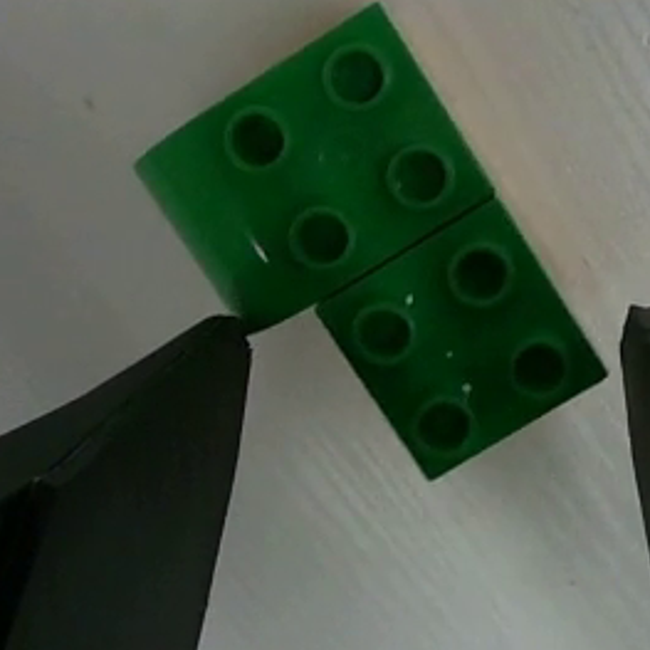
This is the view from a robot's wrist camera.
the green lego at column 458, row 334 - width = 0.030 m.
